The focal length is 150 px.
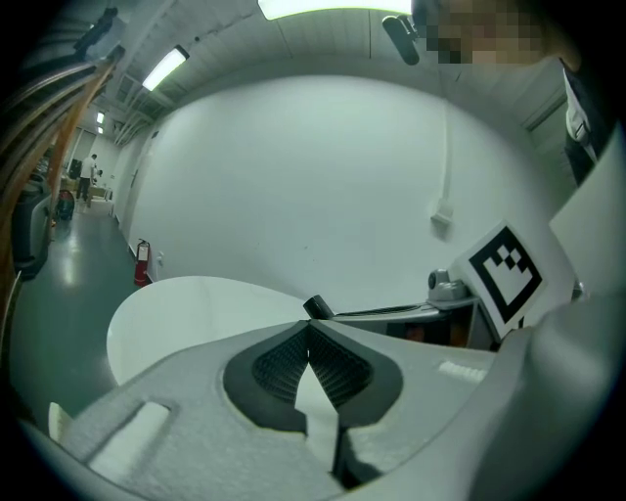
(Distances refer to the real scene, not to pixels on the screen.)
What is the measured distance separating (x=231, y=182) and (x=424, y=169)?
103.3cm

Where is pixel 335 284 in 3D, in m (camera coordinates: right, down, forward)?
(0.107, 0.163, 0.641)

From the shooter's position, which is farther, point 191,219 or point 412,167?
point 191,219

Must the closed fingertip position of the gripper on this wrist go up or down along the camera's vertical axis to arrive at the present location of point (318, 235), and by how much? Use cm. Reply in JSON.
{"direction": "up", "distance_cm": 10.9}

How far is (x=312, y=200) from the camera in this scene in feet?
2.18

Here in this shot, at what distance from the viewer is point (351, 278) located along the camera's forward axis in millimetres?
624

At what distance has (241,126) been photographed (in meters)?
0.79

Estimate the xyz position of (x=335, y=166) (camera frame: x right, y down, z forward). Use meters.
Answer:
(0.108, -0.381, 0.640)

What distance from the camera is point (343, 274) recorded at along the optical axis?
63.3 cm

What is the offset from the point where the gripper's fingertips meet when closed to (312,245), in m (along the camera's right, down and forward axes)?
(-0.006, -0.065, 0.555)

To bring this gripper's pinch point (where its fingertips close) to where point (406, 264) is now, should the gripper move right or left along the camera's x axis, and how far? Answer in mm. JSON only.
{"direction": "right", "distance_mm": 392}

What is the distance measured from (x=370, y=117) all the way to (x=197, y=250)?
1.30 m

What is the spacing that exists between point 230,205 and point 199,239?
0.34 m

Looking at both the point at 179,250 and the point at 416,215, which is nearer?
the point at 416,215

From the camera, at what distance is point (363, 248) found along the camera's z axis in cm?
61.1

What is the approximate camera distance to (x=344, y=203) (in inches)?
24.75

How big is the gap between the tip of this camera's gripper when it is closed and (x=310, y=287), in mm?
574

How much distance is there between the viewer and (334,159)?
0.64 meters

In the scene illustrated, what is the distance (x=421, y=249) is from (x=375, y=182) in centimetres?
35.1

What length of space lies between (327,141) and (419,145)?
456mm

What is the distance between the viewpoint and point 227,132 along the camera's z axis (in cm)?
82.1

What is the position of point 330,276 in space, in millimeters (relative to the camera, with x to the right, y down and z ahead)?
(81, 128, 647)

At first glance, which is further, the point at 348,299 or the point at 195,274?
the point at 195,274

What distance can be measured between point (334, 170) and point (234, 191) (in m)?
0.57

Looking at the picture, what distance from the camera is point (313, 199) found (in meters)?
0.66
